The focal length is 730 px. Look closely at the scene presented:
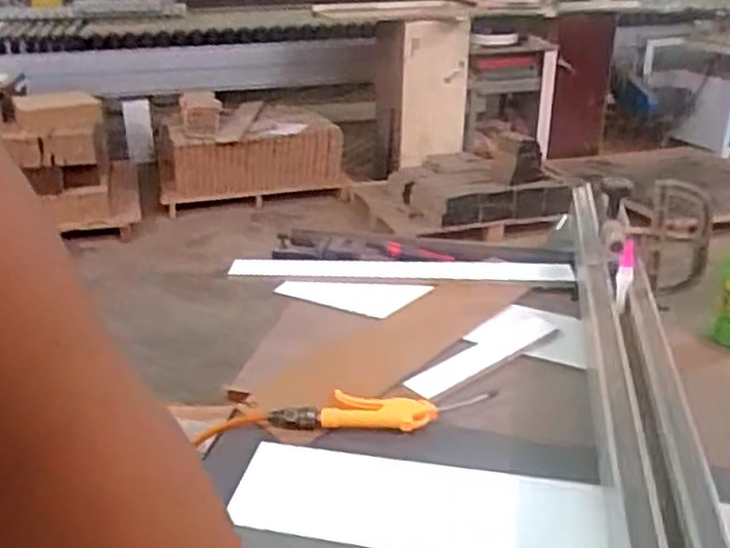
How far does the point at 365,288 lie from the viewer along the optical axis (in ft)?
4.021

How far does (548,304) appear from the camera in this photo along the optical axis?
1168 millimetres

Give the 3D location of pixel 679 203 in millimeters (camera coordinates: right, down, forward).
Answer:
(448, -100, 1059)

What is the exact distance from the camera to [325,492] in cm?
84.9

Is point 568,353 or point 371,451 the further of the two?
point 568,353

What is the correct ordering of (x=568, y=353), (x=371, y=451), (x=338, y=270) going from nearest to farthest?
(x=371, y=451)
(x=568, y=353)
(x=338, y=270)

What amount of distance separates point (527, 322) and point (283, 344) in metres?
0.366

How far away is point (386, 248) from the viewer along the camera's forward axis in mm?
1325

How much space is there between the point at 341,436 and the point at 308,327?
0.281 meters

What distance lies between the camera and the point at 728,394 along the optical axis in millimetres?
993

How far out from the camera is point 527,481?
794 millimetres

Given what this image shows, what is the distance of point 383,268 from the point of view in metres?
1.258

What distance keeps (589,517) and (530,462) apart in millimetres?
80

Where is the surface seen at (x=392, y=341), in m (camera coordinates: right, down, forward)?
(0.040, 0.099, 1.073)

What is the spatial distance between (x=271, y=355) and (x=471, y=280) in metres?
0.377

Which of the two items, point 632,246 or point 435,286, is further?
point 435,286

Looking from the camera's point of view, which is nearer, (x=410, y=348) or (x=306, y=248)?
(x=410, y=348)

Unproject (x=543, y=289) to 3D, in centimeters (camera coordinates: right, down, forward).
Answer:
(29.4, 2.6, 121.1)

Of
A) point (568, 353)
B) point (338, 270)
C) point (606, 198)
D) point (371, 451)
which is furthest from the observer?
point (338, 270)

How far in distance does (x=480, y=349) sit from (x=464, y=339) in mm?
30

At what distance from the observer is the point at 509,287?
1.195 m

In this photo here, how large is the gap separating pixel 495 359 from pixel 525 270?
274 mm

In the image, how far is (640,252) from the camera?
112.0 centimetres
